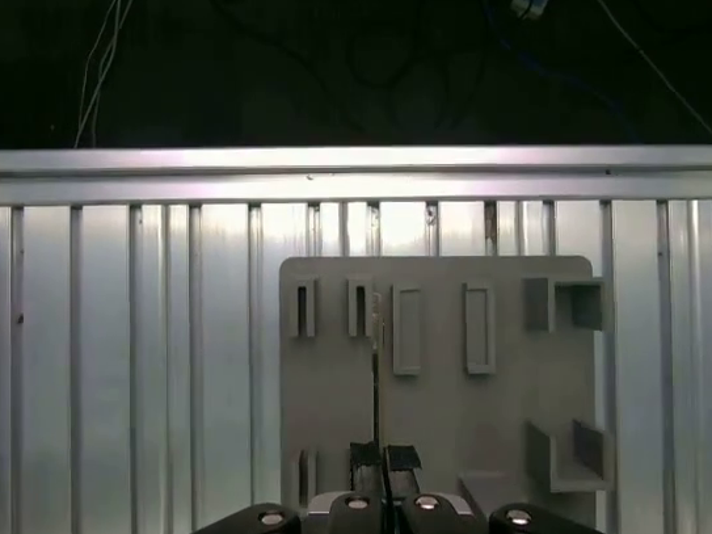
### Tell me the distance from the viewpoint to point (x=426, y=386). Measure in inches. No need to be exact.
about 13in

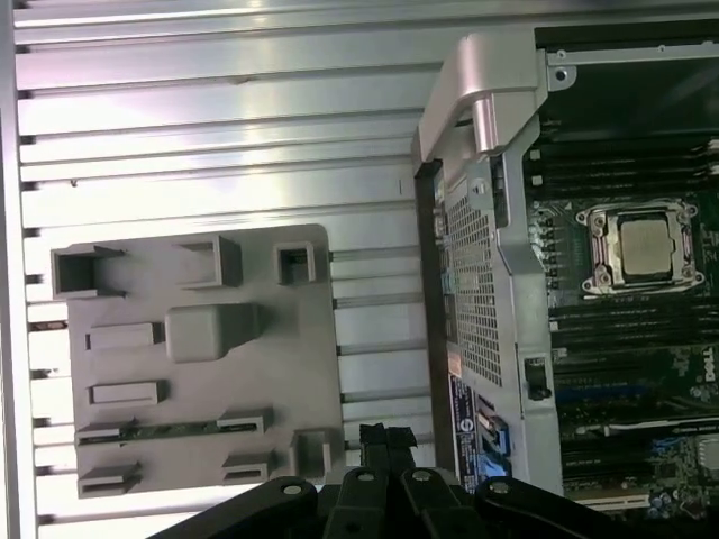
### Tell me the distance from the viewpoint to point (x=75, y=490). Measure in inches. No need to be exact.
about 14in

